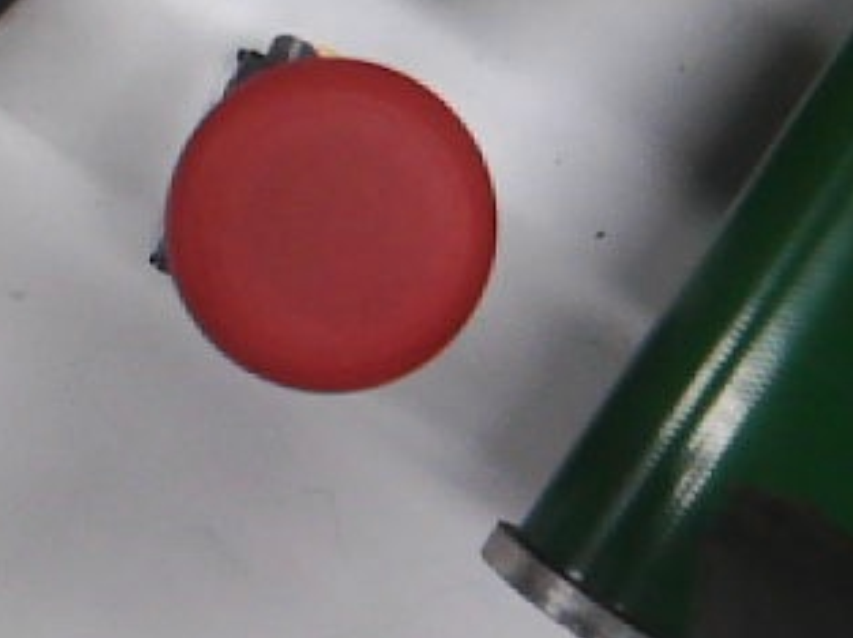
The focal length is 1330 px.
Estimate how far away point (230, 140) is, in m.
0.148
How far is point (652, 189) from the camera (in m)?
0.233
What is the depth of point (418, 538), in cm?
23.6
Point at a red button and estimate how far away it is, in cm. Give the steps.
Location: (331, 224)
Edges: (331, 58), (331, 391)
Span in the image = 391 - 58 = 333 px
True span ≈ 3.8 cm
Distance from the camera = focal length × true span / span in the image = 1330 × 3.8 / 333 = 15.2 cm
